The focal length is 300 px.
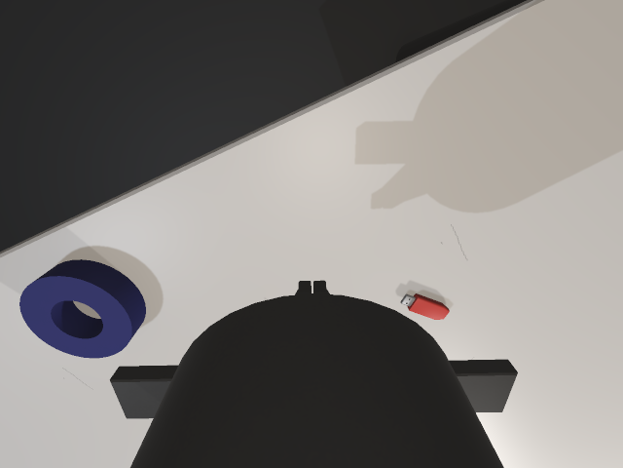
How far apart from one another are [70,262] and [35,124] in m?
1.111

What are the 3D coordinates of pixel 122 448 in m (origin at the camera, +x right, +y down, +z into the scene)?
(-0.182, 0.207, 0.291)

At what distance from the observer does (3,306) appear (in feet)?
0.703

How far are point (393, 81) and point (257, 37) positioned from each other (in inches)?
34.42

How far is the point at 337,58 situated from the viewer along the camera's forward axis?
0.879 meters

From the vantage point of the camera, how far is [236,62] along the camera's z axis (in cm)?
88.4

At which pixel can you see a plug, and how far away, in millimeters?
(425,306), 208 millimeters

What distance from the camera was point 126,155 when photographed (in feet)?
3.284

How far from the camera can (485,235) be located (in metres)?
0.190

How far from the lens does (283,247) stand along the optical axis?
19.4 centimetres

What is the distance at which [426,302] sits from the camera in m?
0.206

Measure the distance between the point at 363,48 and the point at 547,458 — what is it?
0.950m

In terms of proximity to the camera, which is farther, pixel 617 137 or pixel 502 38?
pixel 617 137

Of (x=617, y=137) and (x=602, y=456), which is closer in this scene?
(x=617, y=137)

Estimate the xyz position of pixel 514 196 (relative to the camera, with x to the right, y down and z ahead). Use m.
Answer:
(0.120, -0.022, 0.179)

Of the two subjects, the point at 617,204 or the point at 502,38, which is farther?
the point at 617,204

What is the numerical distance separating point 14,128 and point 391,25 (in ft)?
3.949

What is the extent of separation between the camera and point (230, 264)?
19.9 centimetres
